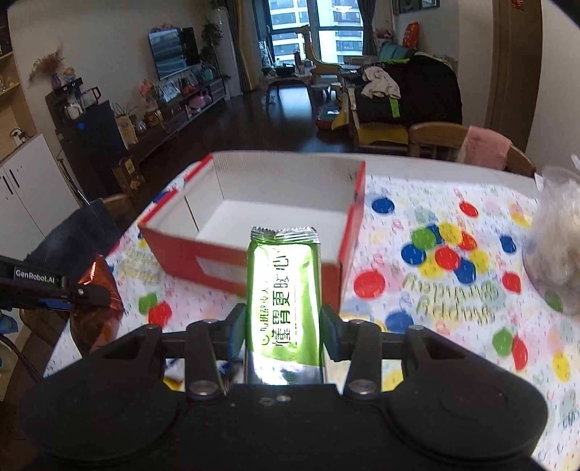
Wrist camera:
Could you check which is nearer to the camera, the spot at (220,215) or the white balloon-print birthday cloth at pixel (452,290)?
The white balloon-print birthday cloth at pixel (452,290).
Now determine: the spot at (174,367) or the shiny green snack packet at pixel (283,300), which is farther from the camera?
The spot at (174,367).
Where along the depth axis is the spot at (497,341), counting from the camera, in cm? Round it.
25 centimetres.
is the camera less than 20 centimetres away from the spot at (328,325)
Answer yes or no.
Yes.
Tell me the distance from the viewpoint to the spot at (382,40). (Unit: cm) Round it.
321 centimetres.
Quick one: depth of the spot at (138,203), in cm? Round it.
203 centimetres.
